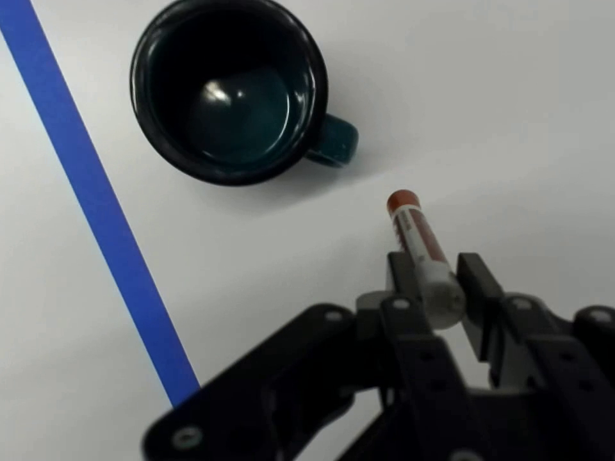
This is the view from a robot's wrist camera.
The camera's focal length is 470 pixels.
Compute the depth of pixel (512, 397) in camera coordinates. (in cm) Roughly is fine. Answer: 9cm
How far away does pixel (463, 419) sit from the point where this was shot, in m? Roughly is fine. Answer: 0.08m
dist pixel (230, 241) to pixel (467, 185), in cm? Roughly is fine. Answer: 20cm
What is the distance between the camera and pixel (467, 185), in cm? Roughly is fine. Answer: 38cm
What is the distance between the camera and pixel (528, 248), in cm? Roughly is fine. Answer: 39cm
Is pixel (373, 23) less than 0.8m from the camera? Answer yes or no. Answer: Yes
